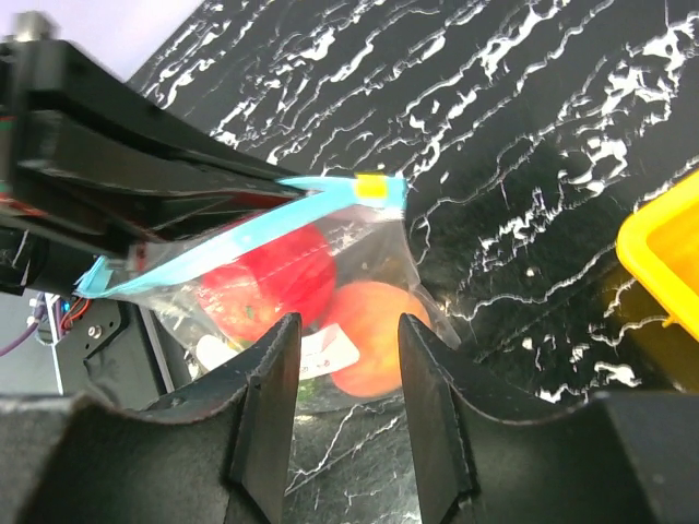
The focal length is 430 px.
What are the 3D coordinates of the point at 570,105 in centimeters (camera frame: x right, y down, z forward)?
(16.1, -12.0, 31.4)

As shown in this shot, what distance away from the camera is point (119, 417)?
41mm

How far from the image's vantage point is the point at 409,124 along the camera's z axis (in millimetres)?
372

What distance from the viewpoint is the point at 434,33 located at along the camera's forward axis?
388mm

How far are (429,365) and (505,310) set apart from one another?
21.6 centimetres

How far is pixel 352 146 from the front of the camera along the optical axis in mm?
392

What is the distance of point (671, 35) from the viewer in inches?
11.72

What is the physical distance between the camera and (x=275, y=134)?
0.440 metres

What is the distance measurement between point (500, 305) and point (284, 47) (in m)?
0.370

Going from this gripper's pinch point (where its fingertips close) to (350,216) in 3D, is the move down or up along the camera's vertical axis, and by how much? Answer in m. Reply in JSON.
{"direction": "up", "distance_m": 0.045}

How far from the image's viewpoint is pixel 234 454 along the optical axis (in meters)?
0.068

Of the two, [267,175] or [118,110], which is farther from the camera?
[267,175]

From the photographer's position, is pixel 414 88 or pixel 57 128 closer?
pixel 57 128

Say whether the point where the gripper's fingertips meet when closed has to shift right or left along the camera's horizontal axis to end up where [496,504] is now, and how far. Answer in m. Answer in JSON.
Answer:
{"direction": "right", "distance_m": 0.022}

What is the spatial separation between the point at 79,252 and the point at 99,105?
1.207ft

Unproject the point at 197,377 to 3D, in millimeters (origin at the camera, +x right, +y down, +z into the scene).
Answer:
(-146, 103, 397)

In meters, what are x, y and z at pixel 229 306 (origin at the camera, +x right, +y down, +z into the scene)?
(-0.069, 0.022, 0.237)

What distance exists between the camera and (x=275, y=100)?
45.5cm

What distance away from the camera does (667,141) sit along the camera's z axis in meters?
0.279

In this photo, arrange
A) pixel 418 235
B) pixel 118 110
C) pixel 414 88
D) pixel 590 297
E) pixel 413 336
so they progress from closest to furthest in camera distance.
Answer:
pixel 413 336 → pixel 118 110 → pixel 590 297 → pixel 418 235 → pixel 414 88

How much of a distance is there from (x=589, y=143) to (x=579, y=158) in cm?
1.3

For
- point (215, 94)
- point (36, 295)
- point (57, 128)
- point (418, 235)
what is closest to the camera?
point (57, 128)

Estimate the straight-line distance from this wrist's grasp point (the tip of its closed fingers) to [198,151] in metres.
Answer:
0.109

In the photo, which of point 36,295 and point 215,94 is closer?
point 215,94

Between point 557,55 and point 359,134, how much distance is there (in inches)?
6.74

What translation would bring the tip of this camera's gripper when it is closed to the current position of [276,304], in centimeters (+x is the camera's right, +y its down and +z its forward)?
(-4.1, 0.2, 9.1)

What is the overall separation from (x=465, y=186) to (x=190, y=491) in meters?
0.310
